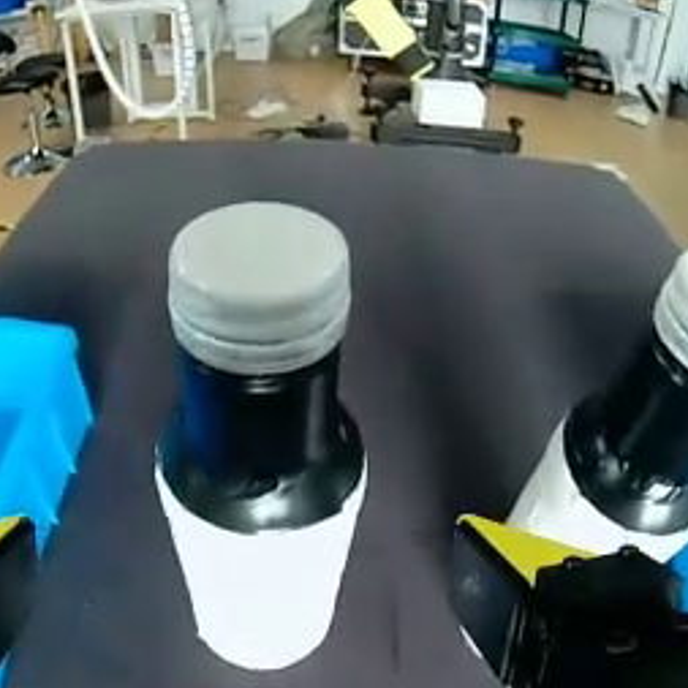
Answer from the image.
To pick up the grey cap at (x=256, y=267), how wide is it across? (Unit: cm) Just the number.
3.6
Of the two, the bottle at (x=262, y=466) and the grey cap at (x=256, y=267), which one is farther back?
bottle
